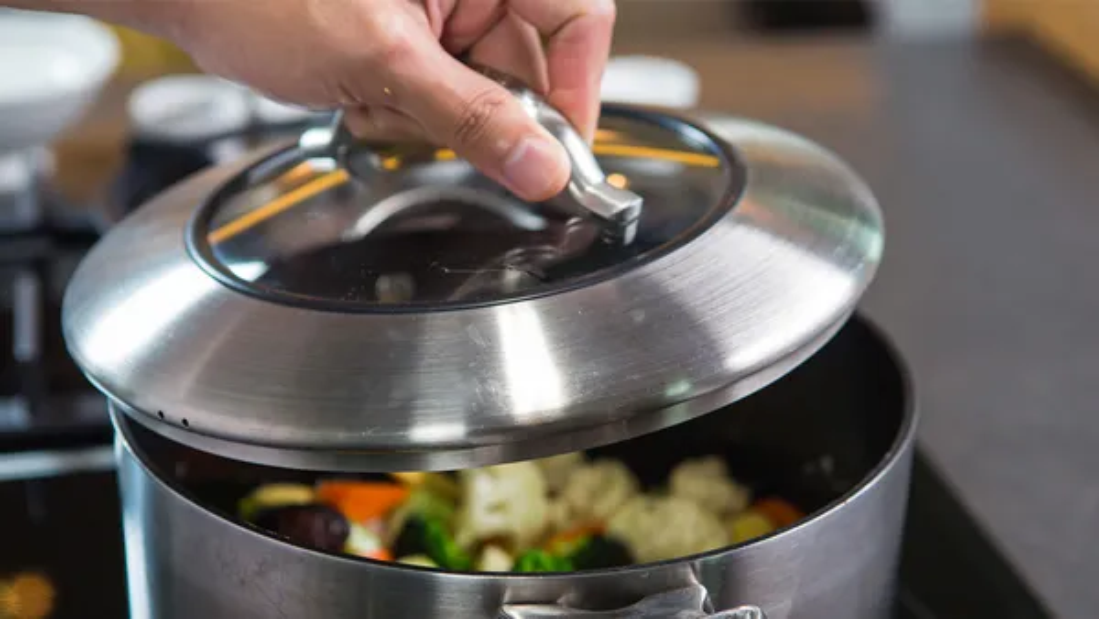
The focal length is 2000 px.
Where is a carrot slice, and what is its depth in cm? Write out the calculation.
Location: (361, 499)
Edge pixels: (317, 495), (407, 497)
Span in pixels = √((407 − 317)² + (497 − 495)²) = 90 px
Actual span ≈ 3.1 cm
Distance = focal length × actual span / span in pixels = 2000 × 3.1 / 90 = 68.9 cm
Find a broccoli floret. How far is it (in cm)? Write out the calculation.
Location: (431, 542)
Edge pixels: (402, 530), (471, 563)
Span in pixels = √((471 − 402)² + (563 − 530)²) = 76 px
Actual span ≈ 2.5 cm
Distance = focal length × actual span / span in pixels = 2000 × 2.5 / 76 = 65.8 cm
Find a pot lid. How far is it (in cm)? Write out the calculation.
Location: (471, 293)
Edge pixels: (70, 337), (878, 249)
Span in pixels = √((878 − 70)² + (337 − 249)²) = 813 px
Actual span ≈ 23.2 cm
Distance = focal length × actual span / span in pixels = 2000 × 23.2 / 813 = 57.1 cm
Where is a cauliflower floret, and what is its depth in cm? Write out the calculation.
Location: (665, 528)
Edge pixels: (609, 522), (728, 533)
Span in pixels = √((728 − 609)² + (533 − 522)²) = 120 px
Actual span ≈ 3.9 cm
Distance = focal length × actual span / span in pixels = 2000 × 3.9 / 120 = 65.0 cm
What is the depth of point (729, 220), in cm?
59.1
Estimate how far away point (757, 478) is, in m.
0.716
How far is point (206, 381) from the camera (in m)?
0.553
